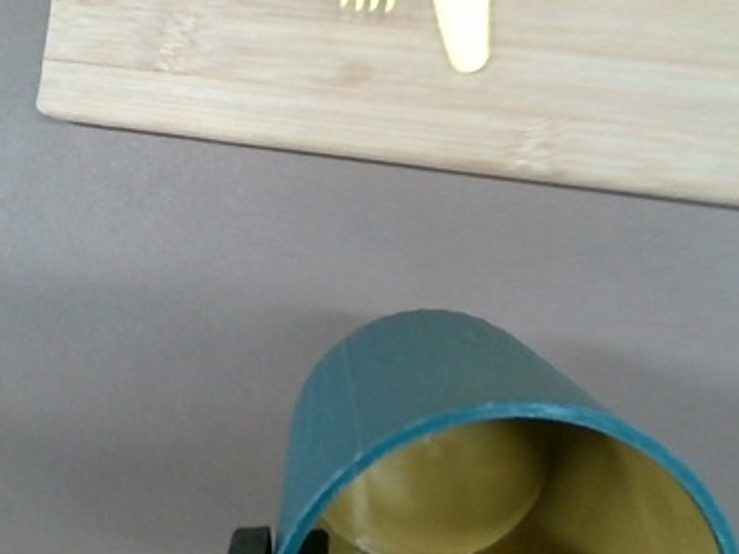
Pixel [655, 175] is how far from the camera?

Approximately 0.272 metres.

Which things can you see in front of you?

A cup, a wooden board, and yellow utensils.

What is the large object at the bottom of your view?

It is a blue cup with a yellowish inside.

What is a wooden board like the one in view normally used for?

It is normally used for cutting or serving food.

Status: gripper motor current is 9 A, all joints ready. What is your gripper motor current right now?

9 A

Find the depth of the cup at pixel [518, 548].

I'd say 0.214 metres.

